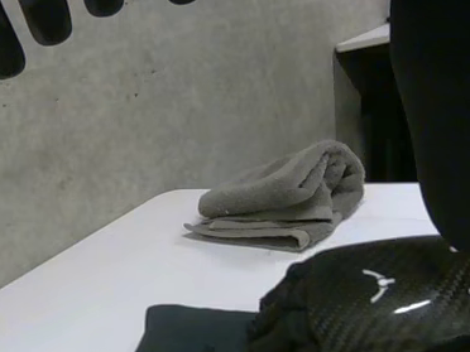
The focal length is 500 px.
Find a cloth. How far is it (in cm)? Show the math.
Location: (291, 201)
Endpoints: (208, 236), (363, 175)
Apparent span = √((363 − 208)² + (236 − 175)²) = 167 px
Actual span ≈ 23.6 cm
Depth = focal length × actual span / apparent span = 500 × 23.6 / 167 = 70.7 cm
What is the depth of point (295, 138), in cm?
150.4
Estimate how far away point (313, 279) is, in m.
0.289
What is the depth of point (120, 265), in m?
0.725
